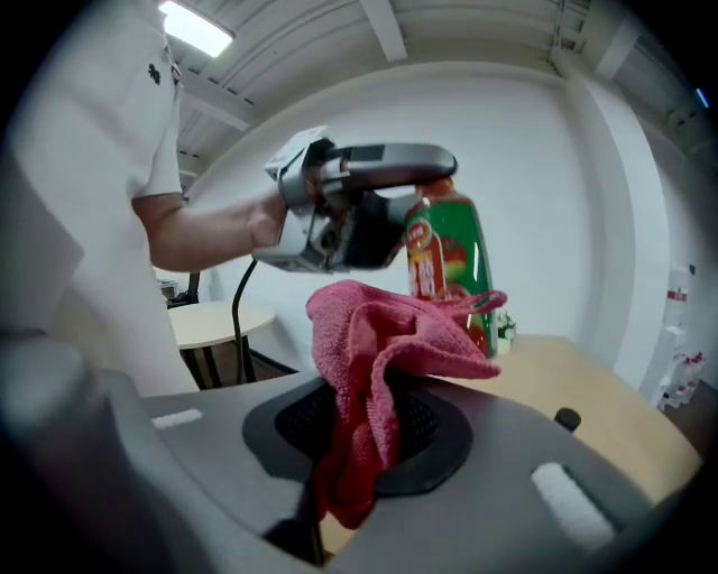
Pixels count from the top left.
Taking the point at (397,285) as the reference, the point at (228,174) is farther away by 69 cm.
Along the camera's viewing axis, the green label seen at (450,259) is 10 cm out.
Of the pair the point at (479,194) and the point at (202,298), the one farther out is the point at (202,298).
Seen from the camera, the point at (256,142) lies at a depth of 142 cm.
With the point at (307,194) set to zero depth, the point at (231,179) sits at 151 cm.
A straight line from the green label seen at (450,259) to the point at (479,194) would be 100 cm long.
